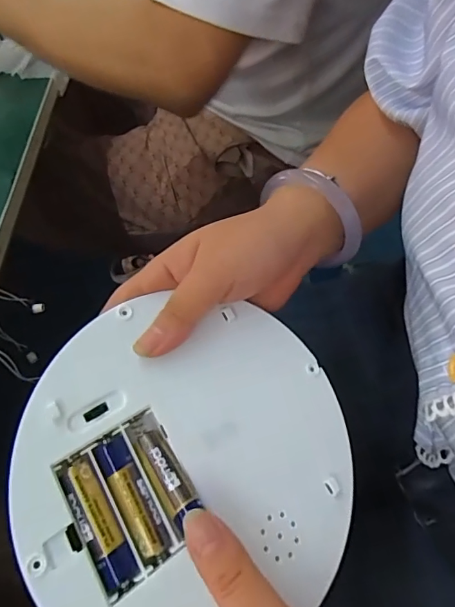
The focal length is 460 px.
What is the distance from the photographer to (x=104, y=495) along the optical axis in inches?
8.39

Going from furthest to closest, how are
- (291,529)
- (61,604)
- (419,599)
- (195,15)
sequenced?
(419,599) → (195,15) → (291,529) → (61,604)

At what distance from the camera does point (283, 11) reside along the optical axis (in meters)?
0.330

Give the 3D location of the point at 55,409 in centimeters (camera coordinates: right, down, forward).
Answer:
(-7.5, 4.3, 21.1)

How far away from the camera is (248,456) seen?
0.232 meters

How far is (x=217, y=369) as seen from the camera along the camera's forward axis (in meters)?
0.241

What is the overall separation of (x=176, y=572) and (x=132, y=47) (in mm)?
333

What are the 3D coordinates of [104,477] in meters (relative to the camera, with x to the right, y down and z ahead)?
(-0.053, 0.072, 0.215)

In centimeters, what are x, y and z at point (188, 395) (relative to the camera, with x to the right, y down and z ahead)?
(-1.8, 4.2, 23.3)

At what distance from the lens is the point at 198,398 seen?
0.769 ft

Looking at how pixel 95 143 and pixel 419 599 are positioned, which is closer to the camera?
pixel 419 599

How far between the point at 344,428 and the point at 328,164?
6.52 inches

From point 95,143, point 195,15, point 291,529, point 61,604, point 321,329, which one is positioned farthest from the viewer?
point 95,143

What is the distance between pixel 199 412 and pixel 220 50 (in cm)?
27.5

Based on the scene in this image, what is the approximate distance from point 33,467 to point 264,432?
0.103 metres

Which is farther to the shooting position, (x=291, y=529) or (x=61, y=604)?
(x=291, y=529)

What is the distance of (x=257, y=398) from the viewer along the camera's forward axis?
0.799 feet

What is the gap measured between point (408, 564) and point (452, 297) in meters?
0.244

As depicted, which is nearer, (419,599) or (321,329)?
(419,599)

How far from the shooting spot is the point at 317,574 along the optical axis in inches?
8.83

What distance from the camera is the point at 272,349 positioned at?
0.833ft

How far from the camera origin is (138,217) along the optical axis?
0.590m

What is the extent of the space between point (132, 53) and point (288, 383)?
27.3 centimetres
